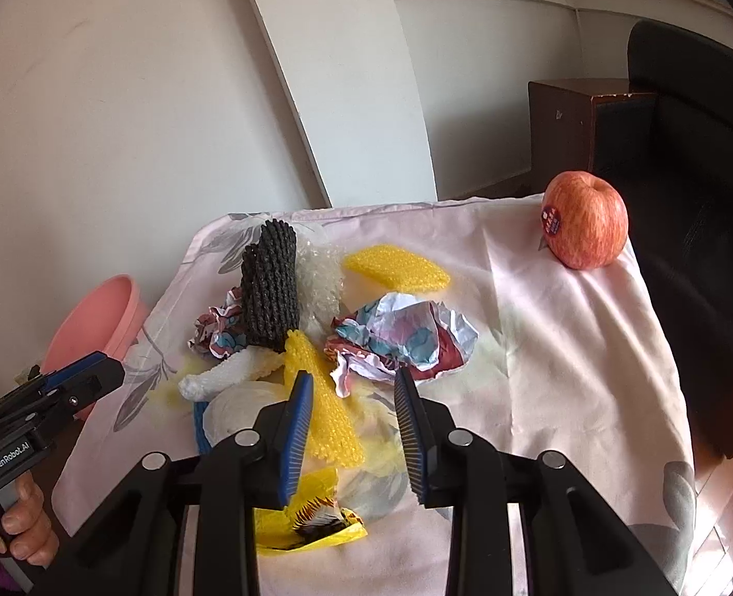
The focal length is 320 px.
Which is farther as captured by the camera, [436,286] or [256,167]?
[256,167]

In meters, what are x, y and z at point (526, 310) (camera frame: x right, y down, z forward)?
(0.120, 0.009, 0.216)

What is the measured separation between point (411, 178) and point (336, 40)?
0.375 m

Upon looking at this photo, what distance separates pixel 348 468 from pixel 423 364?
7.9cm

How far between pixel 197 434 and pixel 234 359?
66mm

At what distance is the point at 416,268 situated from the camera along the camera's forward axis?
0.800ft

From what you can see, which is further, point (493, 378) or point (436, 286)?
point (436, 286)

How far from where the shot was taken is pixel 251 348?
0.748 feet

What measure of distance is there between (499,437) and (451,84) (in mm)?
1028

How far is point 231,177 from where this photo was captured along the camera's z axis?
0.672m

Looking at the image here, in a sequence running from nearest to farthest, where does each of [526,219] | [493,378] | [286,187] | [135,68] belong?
[493,378] < [526,219] < [135,68] < [286,187]

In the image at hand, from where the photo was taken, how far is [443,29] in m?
0.691

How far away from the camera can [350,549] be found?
0.134 meters

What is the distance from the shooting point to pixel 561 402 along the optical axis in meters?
0.164

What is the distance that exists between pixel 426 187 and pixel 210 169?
53.2 centimetres

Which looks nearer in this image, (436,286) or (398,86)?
(436,286)

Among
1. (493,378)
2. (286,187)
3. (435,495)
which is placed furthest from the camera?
(286,187)

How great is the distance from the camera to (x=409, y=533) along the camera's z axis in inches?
5.34

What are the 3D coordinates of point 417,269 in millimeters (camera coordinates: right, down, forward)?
(39, -22, 244)

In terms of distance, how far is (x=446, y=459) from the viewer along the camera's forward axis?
0.075 meters

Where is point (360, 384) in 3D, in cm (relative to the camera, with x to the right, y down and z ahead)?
(-0.4, 5.9, 21.1)

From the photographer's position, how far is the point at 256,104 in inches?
23.17

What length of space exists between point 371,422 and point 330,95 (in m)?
0.604
